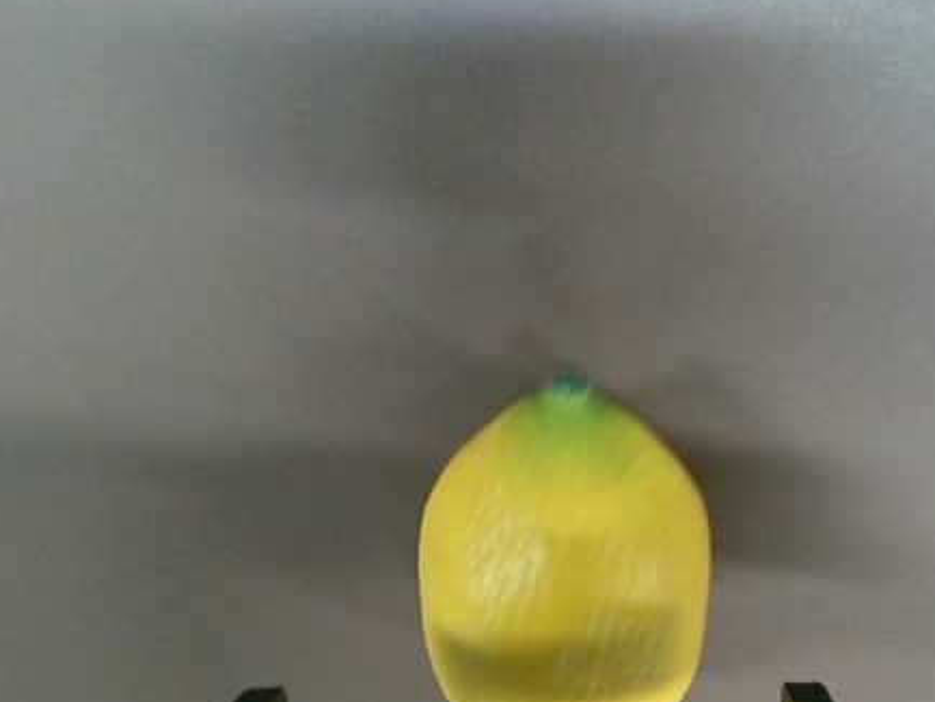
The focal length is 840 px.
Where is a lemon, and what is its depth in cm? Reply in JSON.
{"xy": [566, 549], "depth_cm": 15.0}
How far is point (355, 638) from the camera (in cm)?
22.9
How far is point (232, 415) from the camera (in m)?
0.207
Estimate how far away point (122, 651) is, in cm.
24.4
